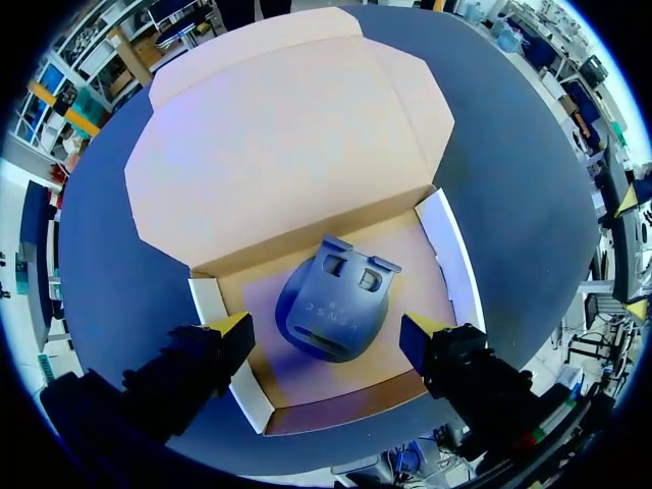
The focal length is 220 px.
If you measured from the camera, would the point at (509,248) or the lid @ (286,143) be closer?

the lid @ (286,143)

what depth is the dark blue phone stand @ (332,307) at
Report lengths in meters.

0.140 meters

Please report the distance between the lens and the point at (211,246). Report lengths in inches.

5.0 inches

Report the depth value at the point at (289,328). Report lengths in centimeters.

13.8 centimeters

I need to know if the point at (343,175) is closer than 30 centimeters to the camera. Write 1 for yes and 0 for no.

1

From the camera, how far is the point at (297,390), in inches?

5.9 inches

